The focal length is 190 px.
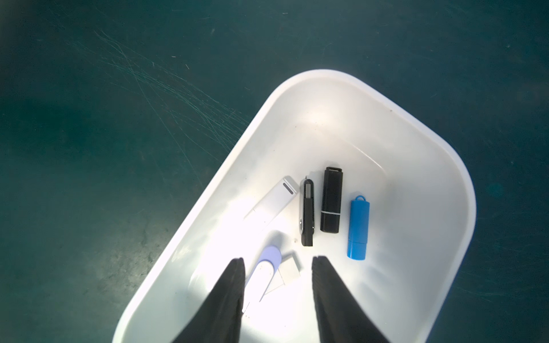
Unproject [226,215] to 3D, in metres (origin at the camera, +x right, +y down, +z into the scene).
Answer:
(-0.045, 0.045, 0.184)

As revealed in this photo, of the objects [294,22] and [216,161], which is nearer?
[216,161]

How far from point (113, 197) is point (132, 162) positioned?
0.035 metres

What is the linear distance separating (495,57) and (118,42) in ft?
1.411

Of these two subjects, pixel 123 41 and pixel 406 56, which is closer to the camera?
pixel 123 41

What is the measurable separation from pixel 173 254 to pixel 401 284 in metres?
0.182

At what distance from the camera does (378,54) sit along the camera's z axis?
8.67 inches

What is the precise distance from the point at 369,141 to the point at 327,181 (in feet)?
0.178

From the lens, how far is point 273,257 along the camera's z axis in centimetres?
17.8

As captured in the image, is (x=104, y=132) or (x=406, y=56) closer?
(x=104, y=132)

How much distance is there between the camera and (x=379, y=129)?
16.6 cm

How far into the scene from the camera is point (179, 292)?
0.167 meters

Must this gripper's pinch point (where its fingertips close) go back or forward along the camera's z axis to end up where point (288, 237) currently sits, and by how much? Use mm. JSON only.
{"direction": "forward", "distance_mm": 94}

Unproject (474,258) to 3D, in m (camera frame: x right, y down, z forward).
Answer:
(0.209, 0.091, 0.200)

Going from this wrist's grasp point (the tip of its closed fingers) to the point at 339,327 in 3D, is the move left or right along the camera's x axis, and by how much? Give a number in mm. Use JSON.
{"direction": "right", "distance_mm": 20}

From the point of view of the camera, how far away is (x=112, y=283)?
6.90 inches

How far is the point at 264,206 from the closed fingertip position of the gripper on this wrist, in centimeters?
9.6

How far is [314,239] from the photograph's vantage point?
0.626ft

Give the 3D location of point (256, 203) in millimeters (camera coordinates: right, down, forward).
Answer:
(-17, 36, 189)

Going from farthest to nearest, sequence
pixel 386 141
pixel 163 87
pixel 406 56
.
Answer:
pixel 406 56 → pixel 163 87 → pixel 386 141

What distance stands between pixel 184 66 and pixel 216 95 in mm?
44

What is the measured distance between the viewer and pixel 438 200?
16.2 cm

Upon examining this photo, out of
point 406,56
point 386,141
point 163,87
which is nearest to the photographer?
point 386,141

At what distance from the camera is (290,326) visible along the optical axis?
18.1 centimetres

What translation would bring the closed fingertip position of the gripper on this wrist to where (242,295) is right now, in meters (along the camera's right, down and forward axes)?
(-0.016, 0.009, -0.001)

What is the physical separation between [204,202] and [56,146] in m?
0.178

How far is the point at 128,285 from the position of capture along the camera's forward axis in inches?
6.93
